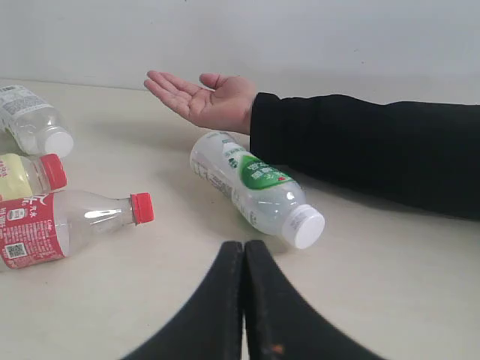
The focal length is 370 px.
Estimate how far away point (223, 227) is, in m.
0.41
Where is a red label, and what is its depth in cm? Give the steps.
Pixel: (28, 241)
Endpoints: (22, 198), (34, 263)
Size in the image = √((34 - 22)² + (263 - 198)²) = 66 px
True size ≈ 5.9 cm
Depth = focal length · true size / size in the image = 370 · 5.9 / 66 = 33.1 cm
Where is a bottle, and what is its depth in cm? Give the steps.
Pixel: (267, 196)
Endpoints: (239, 209), (276, 169)
Size in the image = √((276 - 239)² + (209 - 169)²) = 54 px
True size ≈ 5.7 cm
Depth = focal length · true size / size in the image = 370 · 5.7 / 54 = 39.1 cm
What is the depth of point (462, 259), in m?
0.38
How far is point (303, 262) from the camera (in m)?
0.37
